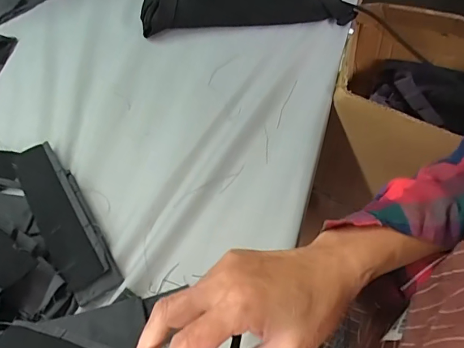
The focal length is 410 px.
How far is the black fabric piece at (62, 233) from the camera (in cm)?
44.1
